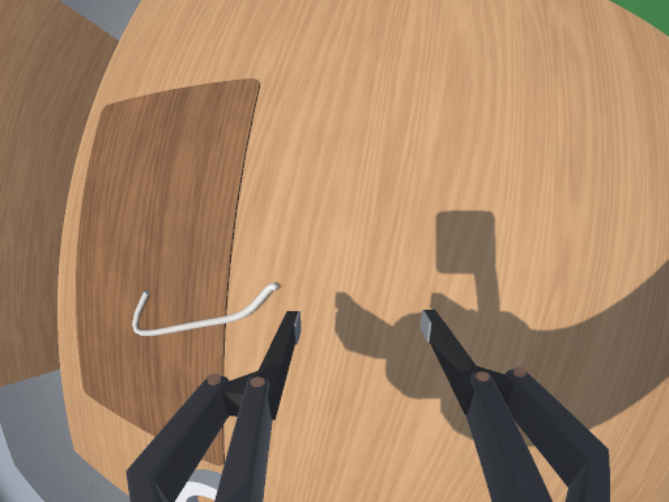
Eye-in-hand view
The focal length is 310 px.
I need the actual distance from point (506, 119) to point (502, 255), not the on-screen one.
Answer:
105mm
I want the depth gap: how far behind point (455, 131) is point (98, 441)?
Answer:
79mm
Could you estimate how far point (616, 208) is from the camera?
Answer:
179mm
How far off is point (401, 421) from whoever took this picture?
Answer:
212mm
